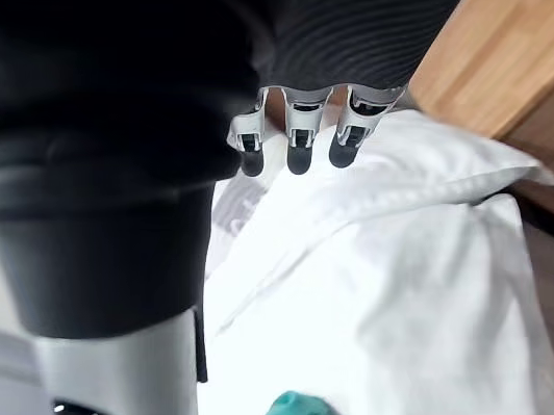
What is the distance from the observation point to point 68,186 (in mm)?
47

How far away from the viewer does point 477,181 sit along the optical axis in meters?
0.38

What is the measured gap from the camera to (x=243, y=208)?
0.68 metres

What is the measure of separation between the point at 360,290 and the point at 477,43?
1.572ft

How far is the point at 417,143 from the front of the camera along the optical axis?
44.7 centimetres

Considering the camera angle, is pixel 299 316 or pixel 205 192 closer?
pixel 205 192

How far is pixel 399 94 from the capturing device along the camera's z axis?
4.22 inches

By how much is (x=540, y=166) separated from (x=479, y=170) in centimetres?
9.6

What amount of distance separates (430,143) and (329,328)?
0.28m

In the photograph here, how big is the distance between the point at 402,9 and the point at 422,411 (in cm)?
28.4

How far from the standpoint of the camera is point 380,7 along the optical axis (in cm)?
6.9

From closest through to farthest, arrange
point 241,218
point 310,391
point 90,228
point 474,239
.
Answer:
point 90,228 → point 310,391 → point 474,239 → point 241,218

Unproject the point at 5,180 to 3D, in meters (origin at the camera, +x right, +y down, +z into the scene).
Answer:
(-0.041, -0.004, 0.046)

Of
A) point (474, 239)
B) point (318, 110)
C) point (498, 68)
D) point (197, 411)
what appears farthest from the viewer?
point (498, 68)

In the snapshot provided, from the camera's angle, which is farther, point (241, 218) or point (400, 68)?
point (241, 218)

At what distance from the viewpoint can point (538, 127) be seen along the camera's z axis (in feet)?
1.38

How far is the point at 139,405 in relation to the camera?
0.06 m

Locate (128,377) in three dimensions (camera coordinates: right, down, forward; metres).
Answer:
(-0.029, 0.033, 0.057)

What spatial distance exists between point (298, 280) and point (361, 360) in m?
0.12

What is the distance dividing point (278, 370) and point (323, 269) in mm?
124

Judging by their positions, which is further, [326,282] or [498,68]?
[498,68]

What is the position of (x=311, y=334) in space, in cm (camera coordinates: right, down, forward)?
(3.6, 13.1, 31.7)

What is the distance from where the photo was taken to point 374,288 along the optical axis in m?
0.34
